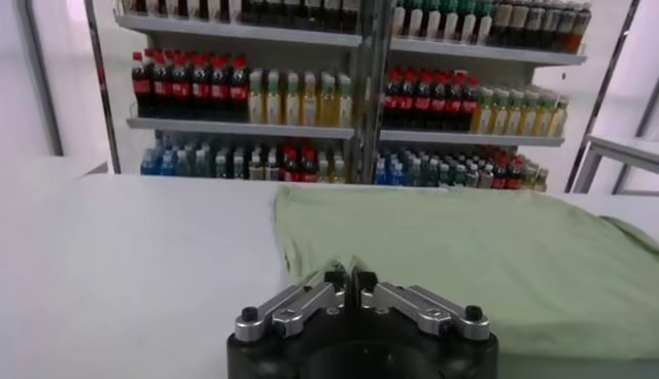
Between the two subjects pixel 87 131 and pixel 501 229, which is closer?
pixel 501 229

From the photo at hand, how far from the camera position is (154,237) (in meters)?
0.443

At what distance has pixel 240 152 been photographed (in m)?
1.490

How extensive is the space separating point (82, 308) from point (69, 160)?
442mm

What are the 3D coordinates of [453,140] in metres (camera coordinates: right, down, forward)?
(0.534, -0.235, 1.463)

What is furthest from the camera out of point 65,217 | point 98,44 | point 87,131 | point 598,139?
point 87,131

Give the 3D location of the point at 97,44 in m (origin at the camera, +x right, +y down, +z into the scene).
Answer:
(-0.775, -0.500, 1.120)

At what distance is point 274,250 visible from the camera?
44.0 cm

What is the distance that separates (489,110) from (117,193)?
1.425 meters

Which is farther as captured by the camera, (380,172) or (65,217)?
(380,172)

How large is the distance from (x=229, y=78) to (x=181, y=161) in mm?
381

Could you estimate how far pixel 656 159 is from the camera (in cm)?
112.6

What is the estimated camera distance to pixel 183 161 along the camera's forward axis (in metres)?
1.372

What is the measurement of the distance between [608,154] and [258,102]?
1378 millimetres

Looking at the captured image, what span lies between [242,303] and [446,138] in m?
1.302

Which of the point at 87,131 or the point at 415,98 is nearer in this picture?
the point at 415,98

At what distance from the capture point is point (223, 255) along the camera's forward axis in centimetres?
42.0

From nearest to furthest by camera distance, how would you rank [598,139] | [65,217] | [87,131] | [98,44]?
[65,217] < [98,44] < [598,139] < [87,131]

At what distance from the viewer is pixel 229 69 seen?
1316 millimetres

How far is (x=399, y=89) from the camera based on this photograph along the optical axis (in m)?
1.398

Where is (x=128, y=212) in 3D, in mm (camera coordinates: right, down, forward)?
(-294, 26, 491)

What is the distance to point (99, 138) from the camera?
201.3 cm

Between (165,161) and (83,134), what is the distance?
1.025 m
